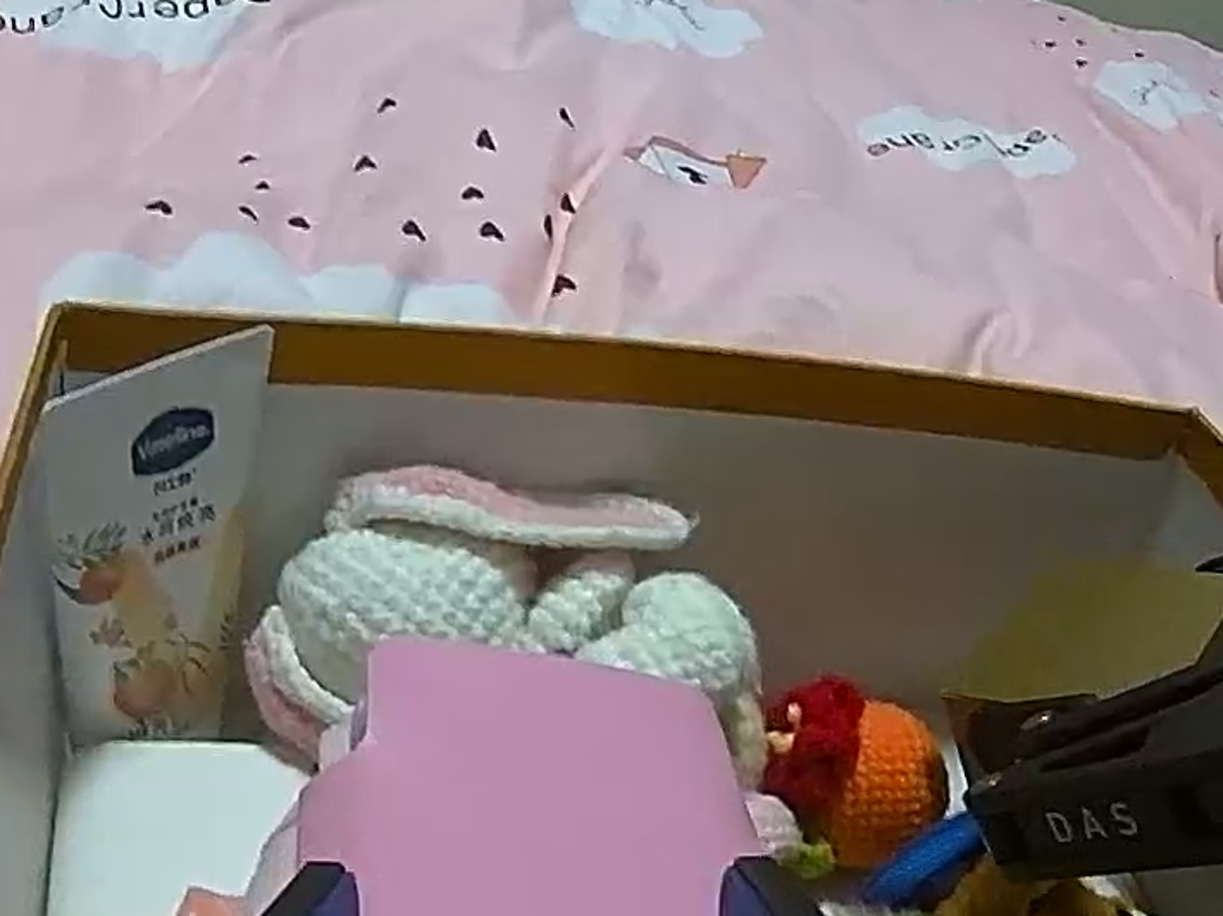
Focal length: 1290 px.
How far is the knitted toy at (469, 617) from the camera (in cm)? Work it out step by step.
Physical span ≈ 10.3 cm
Opposite edges: (273, 604), (754, 638)
Span in pixels = √((754 − 273)² + (638 − 604)²) = 482 px
Distance from the camera = focal length × physical span / span in pixels = 1290 × 10.3 / 482 = 27.6 cm
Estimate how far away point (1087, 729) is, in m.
0.212
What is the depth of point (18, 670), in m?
0.217
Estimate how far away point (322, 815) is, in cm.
20.4
